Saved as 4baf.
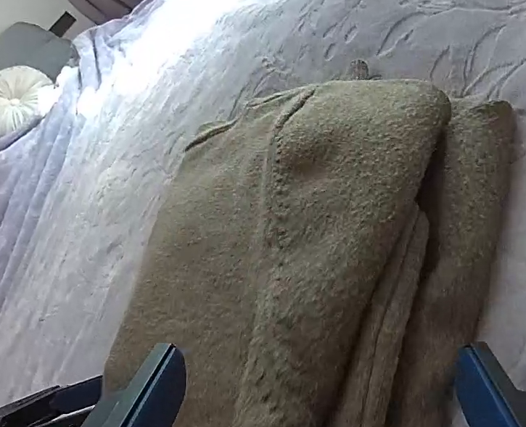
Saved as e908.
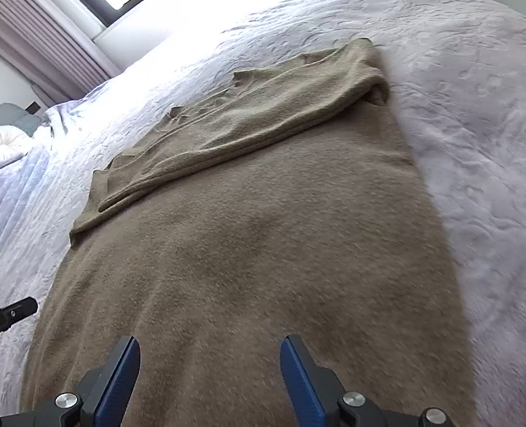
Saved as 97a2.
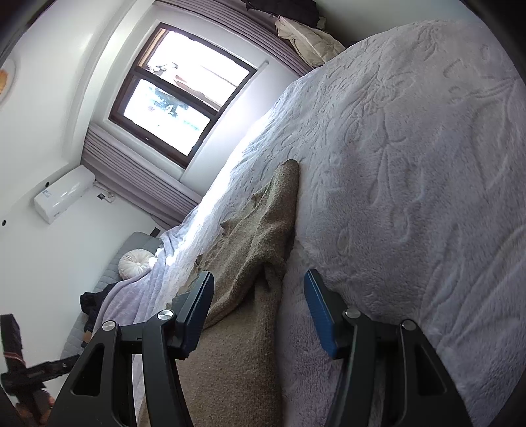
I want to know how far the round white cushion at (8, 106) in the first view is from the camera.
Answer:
~1513 mm
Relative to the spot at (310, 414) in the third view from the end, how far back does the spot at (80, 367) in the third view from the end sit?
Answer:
~299 mm
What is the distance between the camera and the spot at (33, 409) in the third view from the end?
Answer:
~270 mm
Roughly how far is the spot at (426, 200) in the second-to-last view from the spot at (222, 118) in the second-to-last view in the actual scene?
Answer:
~263 mm
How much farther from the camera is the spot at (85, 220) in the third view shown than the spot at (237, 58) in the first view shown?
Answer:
1245 mm
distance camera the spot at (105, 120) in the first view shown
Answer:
~1008 mm
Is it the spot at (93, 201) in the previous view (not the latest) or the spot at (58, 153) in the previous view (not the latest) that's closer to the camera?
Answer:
the spot at (93, 201) in the previous view (not the latest)
